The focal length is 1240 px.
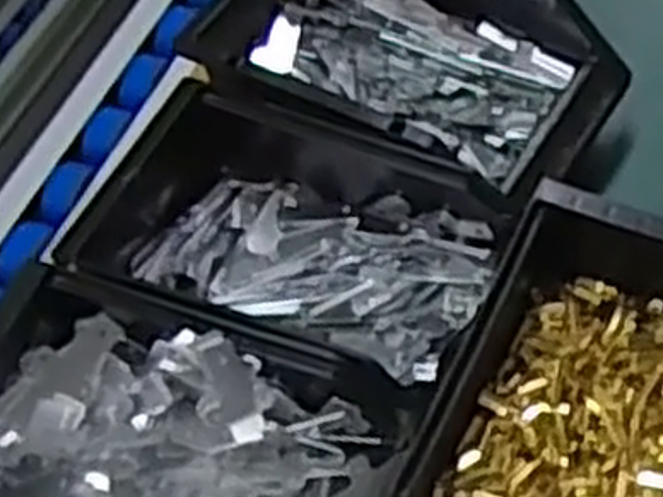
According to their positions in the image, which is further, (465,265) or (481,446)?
(465,265)

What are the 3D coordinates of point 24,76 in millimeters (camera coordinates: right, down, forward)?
(-283, -161, 1184)

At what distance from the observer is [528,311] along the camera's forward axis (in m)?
0.509

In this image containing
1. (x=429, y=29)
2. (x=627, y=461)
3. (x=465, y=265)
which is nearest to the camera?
(x=627, y=461)

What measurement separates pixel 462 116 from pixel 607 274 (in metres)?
0.110

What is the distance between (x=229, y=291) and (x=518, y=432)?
0.142 m

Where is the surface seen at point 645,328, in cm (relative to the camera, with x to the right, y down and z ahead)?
(12.8, 3.3, 50.0)

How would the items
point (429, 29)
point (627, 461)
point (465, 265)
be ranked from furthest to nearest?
point (429, 29) > point (465, 265) > point (627, 461)

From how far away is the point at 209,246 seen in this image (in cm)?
56.7

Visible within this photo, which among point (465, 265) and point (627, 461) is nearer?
point (627, 461)

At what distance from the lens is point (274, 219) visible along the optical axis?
0.567 m

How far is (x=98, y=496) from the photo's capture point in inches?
19.09

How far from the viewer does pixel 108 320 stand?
51.7cm

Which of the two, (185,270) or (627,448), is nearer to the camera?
(627,448)

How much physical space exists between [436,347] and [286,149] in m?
0.130

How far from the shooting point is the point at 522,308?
510 millimetres

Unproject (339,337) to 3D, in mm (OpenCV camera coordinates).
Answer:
(3, 36, 515)

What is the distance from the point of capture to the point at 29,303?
0.514 m

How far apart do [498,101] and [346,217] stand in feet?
0.314

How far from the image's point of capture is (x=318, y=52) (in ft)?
2.007

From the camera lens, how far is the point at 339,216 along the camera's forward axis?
56.5cm

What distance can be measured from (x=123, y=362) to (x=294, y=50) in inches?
7.55
